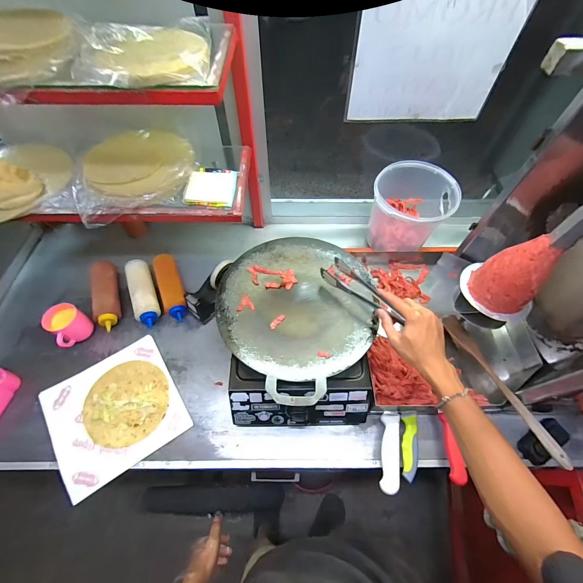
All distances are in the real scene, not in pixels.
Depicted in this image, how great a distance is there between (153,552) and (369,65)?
5.704 ft

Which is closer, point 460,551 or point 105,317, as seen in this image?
point 105,317

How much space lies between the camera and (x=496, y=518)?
356mm

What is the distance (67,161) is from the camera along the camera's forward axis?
27.89 inches

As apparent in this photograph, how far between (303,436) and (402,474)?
0.665 ft

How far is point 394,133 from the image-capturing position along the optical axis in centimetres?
80.6

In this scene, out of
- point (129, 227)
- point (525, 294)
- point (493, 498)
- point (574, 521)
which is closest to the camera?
point (493, 498)

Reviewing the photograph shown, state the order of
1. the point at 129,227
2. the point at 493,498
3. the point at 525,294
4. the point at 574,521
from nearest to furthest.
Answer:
the point at 493,498
the point at 525,294
the point at 574,521
the point at 129,227

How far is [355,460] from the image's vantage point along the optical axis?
58.4 centimetres

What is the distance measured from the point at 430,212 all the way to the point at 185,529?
1.495m

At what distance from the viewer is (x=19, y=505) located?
1269 millimetres

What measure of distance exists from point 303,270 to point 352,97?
386 millimetres

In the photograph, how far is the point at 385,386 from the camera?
57.7cm

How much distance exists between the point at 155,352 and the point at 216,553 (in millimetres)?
442

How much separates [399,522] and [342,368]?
4.042 ft

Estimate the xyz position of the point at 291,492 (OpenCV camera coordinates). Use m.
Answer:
(0.002, 0.937, 1.285)

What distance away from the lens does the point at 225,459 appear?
1.873 ft

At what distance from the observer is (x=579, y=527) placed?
0.558 m

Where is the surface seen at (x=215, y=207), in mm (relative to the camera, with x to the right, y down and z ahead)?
(-152, -167, 580)

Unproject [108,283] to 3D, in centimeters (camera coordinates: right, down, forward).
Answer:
(-46.8, -1.6, 73.4)

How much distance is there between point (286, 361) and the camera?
0.529 m

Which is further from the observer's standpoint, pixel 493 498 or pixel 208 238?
pixel 208 238

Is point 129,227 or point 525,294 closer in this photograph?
point 525,294
